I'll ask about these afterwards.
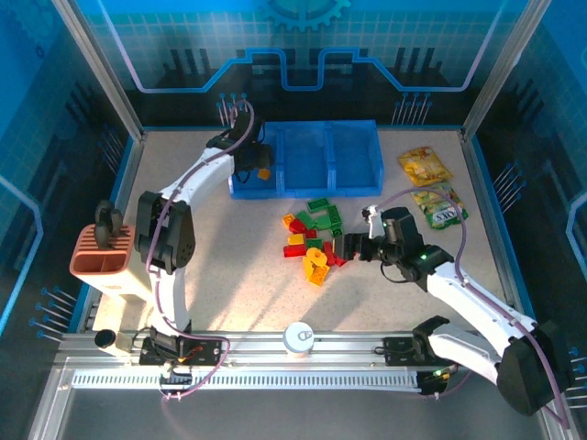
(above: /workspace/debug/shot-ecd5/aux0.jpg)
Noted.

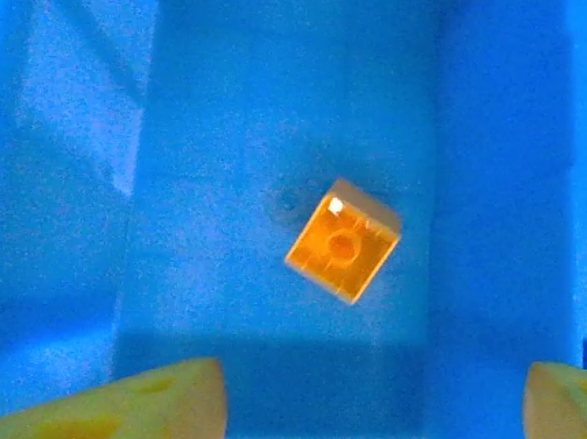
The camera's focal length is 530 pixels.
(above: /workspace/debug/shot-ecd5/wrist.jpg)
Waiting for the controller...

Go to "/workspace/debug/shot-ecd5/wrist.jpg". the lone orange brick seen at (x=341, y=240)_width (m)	0.033
